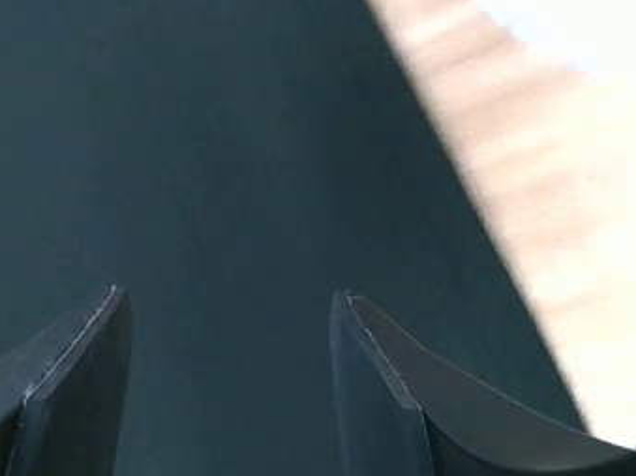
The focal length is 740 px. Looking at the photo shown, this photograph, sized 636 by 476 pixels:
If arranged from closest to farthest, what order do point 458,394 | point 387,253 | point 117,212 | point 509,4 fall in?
point 458,394 → point 509,4 → point 387,253 → point 117,212

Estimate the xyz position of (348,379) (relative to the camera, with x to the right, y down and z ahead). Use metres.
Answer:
(0.005, 0.025, 0.131)

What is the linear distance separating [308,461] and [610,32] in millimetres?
192

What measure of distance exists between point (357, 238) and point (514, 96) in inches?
2.66

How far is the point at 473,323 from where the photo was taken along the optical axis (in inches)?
9.59

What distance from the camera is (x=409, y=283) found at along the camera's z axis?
248 millimetres

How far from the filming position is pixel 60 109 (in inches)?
11.24

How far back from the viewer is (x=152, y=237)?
0.279m

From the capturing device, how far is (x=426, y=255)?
24.5cm

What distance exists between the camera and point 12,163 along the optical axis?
0.298 meters

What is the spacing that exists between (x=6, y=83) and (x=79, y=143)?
45 mm

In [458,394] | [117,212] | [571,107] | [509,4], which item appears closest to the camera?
[458,394]

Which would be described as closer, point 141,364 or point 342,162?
point 342,162

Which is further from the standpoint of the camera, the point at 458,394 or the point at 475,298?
the point at 475,298

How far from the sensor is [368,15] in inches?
9.49

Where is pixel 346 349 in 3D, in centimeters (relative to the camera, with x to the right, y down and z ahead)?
(0.5, 2.0, 13.1)

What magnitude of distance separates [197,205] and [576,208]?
0.129 meters

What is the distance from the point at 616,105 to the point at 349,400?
0.140 m

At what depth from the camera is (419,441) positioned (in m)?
0.080

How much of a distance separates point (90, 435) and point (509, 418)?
0.062 metres

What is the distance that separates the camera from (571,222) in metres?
0.230

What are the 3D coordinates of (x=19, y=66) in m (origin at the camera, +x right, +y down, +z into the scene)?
(-0.123, -0.071, 0.290)
